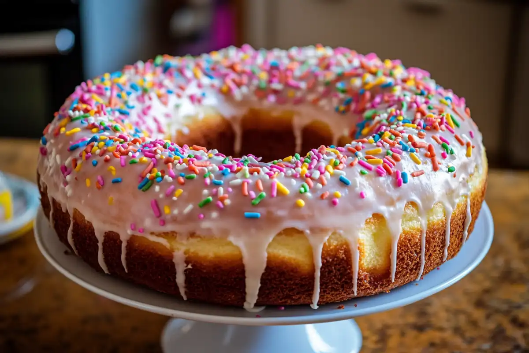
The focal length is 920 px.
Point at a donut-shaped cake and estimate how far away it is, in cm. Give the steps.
Pixel: (262, 175)
Opposite edges: (40, 175), (485, 175)
Span in pixels = 485 - 40 = 445 px
Actual span ~ 25.0 cm
Distance = focal length * actual span / span in pixels = 920 * 25.0 / 445 = 51.7 cm
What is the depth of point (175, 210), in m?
0.488
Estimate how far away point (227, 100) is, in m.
0.674
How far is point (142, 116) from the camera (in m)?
0.618
